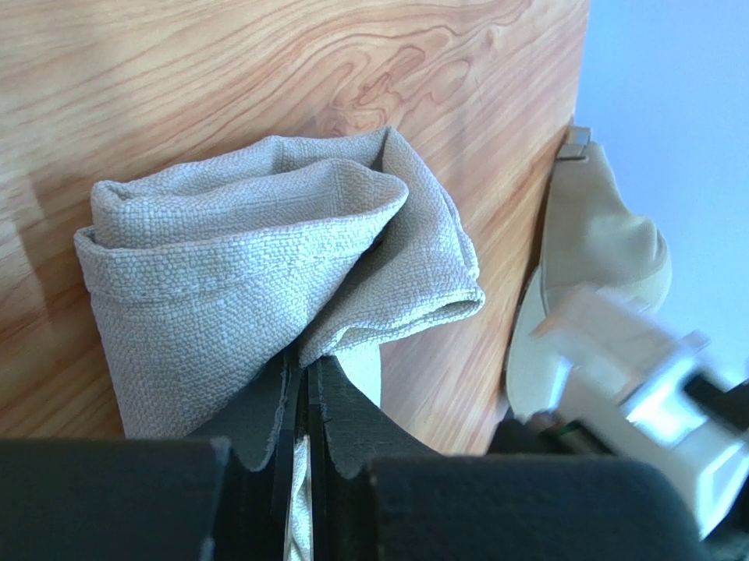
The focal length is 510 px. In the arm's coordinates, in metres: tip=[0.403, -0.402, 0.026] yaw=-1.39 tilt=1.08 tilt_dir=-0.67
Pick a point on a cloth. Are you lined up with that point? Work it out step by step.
Cloth: pixel (289, 240)
Spot straight below the gripper: (272, 341)
Offset right in the picture ~ -0.028 m (measured parallel to the ground, though from here the point appears right of the landing spot)
Offset up in the picture ~ 0.039 m
Picture right, in the arm's axes = (cos(yaw), sin(yaw)) = (cos(-1.39), sin(-1.39)) = (0.180, -0.984)
Picture up, in the arm's axes = (-sin(yaw), cos(yaw)) = (0.984, 0.180)
Move = offset right * picture right + offset up * picture up = -0.028 * (0.180, -0.984) + 0.039 * (0.984, 0.180) = (0.033, 0.035) m
Goal = tip + move = (0.403, -0.402) + (0.033, 0.035) = (0.436, -0.367) m
Distance to move = sqrt(0.033**2 + 0.035**2) = 0.048 m
Lined up (within 0.02 m)? 0.048 >= 0.02, so no
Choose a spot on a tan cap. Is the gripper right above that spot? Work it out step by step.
Tan cap: pixel (601, 242)
Spot straight below the gripper: (272, 341)
Offset right in the picture ~ 0.358 m
Offset up in the picture ~ -0.013 m (measured parallel to the ground, though from here the point appears above the landing spot)
Picture right, in the arm's axes = (cos(yaw), sin(yaw)) = (cos(-1.39), sin(-1.39)) = (0.180, -0.984)
Picture up, in the arm's axes = (-sin(yaw), cos(yaw)) = (0.984, 0.180)
Move = offset right * picture right + offset up * picture up = 0.358 * (0.180, -0.984) + (-0.013) * (0.984, 0.180) = (0.052, -0.355) m
Goal = tip + move = (0.403, -0.402) + (0.052, -0.355) = (0.455, -0.757) m
Distance to move = sqrt(0.052**2 + (-0.355)**2) = 0.359 m
Lined up (within 0.02 m)? 0.359 >= 0.02, so no
